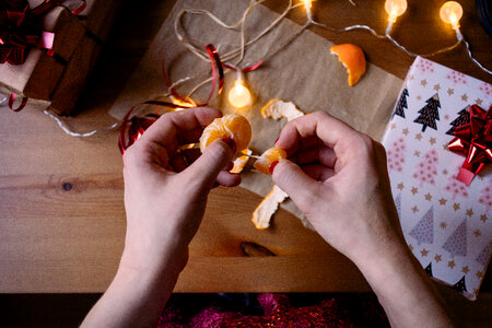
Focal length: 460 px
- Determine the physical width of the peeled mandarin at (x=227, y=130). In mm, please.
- 45 mm.
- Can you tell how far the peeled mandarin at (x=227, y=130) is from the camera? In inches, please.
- 16.3 in.
